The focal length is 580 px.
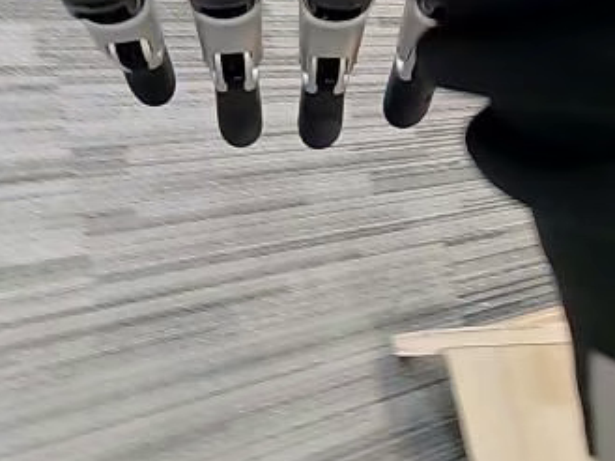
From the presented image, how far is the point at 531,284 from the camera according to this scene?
0.779 m

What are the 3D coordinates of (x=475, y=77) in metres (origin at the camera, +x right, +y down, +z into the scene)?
(0.018, -0.017, 0.063)

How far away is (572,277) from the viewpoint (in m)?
0.069

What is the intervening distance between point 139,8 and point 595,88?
10.9 centimetres

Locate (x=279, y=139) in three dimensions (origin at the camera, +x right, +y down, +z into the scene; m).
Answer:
(-0.032, -0.103, 0.650)

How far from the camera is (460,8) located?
0.061 metres

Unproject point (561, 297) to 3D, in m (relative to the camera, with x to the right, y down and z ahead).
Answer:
(0.033, 0.009, 0.077)

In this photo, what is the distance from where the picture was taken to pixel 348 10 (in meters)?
0.142

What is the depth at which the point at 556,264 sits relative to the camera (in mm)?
73

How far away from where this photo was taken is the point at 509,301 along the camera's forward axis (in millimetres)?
758

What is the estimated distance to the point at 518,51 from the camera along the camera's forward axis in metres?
0.056

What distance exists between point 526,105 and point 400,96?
12.0 cm

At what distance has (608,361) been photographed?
0.071 meters

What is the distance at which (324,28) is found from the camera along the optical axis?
0.499ft
